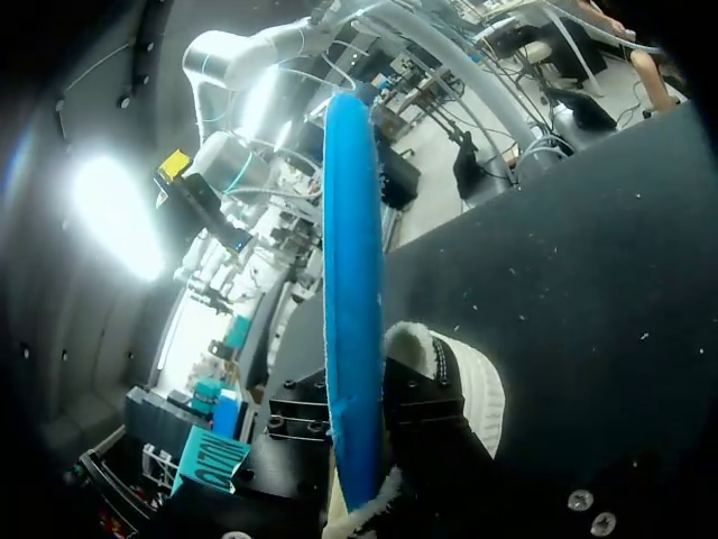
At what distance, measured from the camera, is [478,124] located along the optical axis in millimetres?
540

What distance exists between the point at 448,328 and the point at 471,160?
0.928m

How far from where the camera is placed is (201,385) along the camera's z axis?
4.331 feet

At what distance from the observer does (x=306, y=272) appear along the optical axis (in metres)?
3.166

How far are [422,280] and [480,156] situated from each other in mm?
1044

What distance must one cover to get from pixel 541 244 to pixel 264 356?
1.173 metres

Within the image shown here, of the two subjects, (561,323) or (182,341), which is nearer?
(561,323)

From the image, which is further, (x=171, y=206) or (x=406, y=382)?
(x=171, y=206)

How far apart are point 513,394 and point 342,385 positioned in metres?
0.097

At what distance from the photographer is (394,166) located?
2.017 metres

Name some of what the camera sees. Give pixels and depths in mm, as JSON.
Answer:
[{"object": "insole", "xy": [353, 314], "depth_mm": 56}]

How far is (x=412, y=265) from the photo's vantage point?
0.236 metres

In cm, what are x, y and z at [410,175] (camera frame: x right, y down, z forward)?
(41.8, -97.3, 210.7)

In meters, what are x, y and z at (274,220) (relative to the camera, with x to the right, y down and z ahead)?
(-1.509, -0.927, 3.609)

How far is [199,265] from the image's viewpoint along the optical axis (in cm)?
109.7

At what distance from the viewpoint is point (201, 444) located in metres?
0.297

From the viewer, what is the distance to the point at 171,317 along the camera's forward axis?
3765 mm

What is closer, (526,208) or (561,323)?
(561,323)
